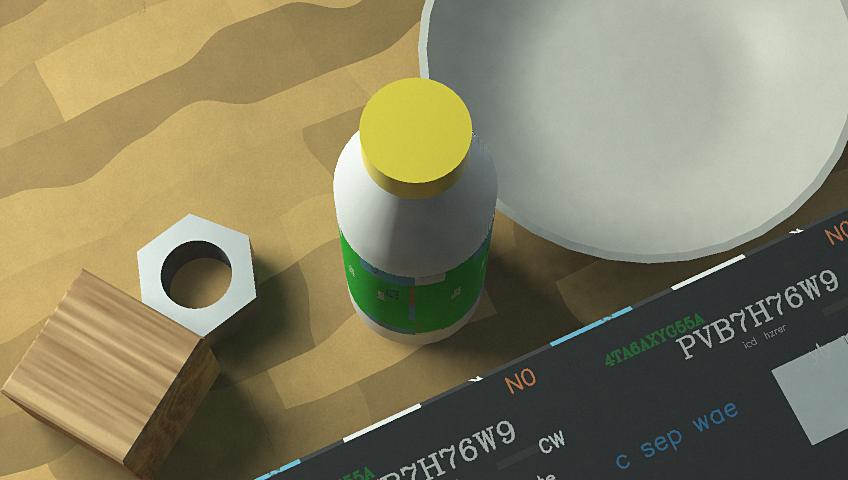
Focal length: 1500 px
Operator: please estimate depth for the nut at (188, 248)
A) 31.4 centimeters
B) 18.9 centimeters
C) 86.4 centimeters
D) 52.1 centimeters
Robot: D
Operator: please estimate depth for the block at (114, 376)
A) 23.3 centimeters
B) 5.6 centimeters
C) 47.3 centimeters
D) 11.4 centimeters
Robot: C
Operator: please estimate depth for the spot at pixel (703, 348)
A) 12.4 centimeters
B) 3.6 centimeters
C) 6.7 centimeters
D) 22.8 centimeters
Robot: D
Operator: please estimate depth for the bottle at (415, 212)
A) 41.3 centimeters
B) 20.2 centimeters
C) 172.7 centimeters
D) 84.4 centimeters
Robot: A
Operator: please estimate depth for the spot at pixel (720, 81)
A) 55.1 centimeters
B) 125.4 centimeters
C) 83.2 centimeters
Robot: A
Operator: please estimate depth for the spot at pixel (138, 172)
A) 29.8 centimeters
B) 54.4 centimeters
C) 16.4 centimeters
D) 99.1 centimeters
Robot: B
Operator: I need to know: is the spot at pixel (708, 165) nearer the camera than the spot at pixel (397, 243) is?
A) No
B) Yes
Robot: A
